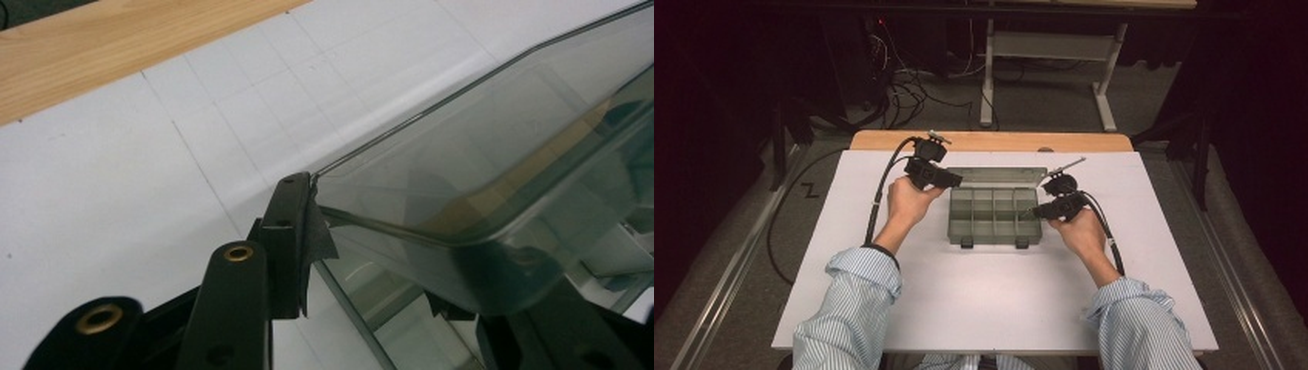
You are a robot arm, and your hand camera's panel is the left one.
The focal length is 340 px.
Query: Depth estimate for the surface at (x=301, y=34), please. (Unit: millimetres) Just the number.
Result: 261
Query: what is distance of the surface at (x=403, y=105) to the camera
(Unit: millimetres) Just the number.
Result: 245
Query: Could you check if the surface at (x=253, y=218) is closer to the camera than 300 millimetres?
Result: Yes.
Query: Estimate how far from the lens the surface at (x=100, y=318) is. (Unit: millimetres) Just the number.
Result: 58
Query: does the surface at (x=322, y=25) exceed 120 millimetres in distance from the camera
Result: Yes.
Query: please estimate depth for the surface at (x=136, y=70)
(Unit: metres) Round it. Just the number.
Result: 0.26
